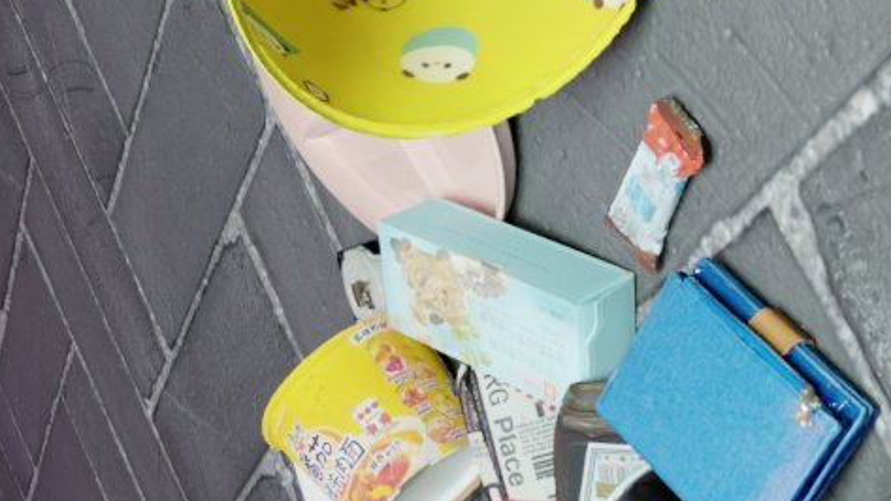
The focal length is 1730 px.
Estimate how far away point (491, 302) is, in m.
0.993
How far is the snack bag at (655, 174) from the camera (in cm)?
89.8
